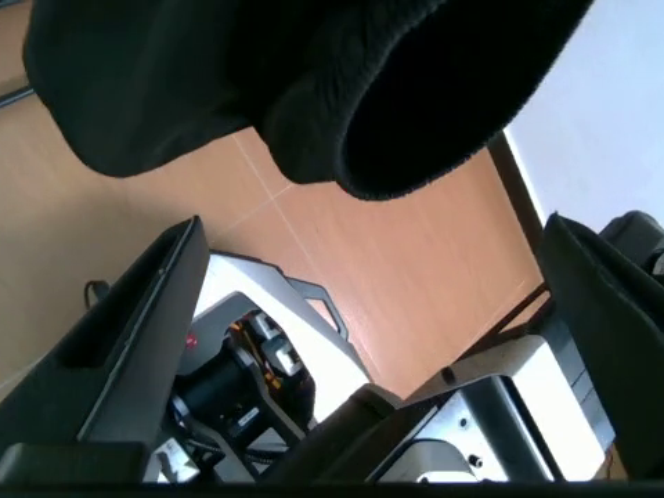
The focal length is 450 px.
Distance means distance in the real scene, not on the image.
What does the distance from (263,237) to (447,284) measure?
66.3 centimetres

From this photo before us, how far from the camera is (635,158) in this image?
1.225 m

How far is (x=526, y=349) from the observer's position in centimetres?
35.9

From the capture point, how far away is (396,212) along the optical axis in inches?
56.03

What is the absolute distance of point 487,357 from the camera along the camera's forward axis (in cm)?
37.1

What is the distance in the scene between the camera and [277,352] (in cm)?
102.8

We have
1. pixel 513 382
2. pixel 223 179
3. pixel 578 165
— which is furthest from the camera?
pixel 578 165

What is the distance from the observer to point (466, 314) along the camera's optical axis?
156.0cm

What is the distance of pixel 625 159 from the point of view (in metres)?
1.248

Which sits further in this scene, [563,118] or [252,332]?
[563,118]

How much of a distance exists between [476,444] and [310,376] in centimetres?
69.1

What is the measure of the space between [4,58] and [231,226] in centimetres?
57.3

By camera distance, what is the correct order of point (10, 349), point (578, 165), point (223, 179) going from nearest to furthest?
point (10, 349)
point (223, 179)
point (578, 165)

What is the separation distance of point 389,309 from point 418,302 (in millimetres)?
116

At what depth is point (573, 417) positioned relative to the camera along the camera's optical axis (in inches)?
14.61

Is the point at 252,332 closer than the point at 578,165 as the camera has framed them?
Yes

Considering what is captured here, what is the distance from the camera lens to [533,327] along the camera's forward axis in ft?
1.248

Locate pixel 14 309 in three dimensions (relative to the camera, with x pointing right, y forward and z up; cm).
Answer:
(-65.0, 93.5, -12.3)

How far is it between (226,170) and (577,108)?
1.008 metres

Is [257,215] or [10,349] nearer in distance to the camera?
[10,349]

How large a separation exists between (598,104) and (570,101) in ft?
0.261

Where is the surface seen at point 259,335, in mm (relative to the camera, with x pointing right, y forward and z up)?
(-170, 1060, -200)

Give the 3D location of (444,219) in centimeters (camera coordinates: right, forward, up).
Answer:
(37.7, 151.8, 10.2)
